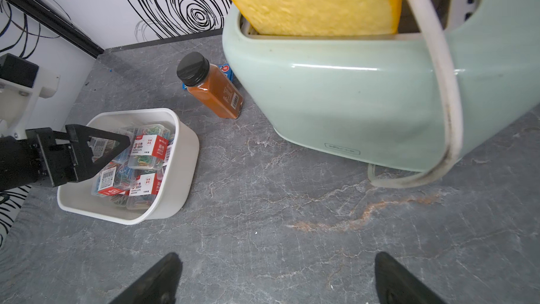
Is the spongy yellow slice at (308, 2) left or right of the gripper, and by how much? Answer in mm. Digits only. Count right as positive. 16
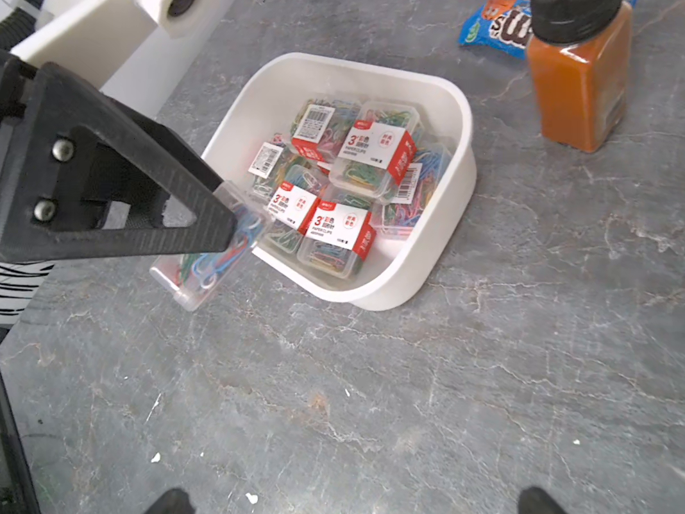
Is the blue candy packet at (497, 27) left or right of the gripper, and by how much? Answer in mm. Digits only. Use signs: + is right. 113
